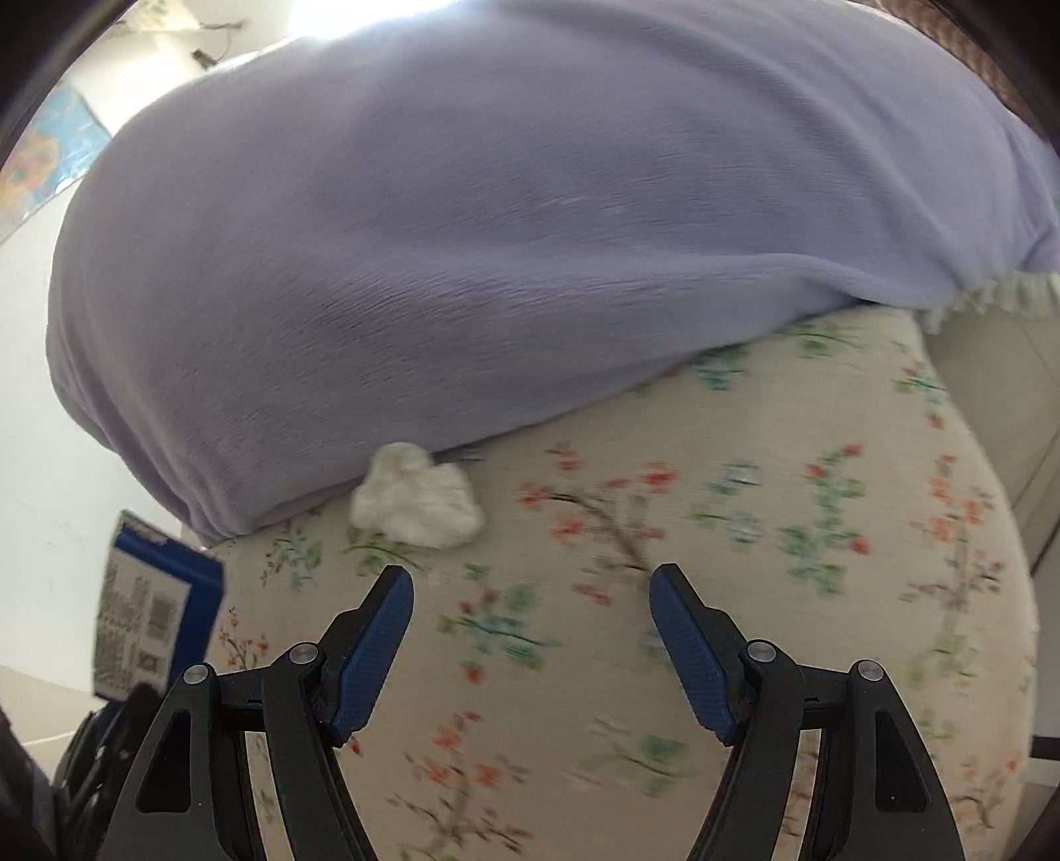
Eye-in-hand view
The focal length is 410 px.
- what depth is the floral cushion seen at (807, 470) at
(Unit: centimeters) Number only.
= 11.1
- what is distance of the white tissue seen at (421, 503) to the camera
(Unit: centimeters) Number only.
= 13.0
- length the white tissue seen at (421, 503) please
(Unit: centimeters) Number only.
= 4.3
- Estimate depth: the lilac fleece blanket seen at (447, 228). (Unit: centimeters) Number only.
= 9.0
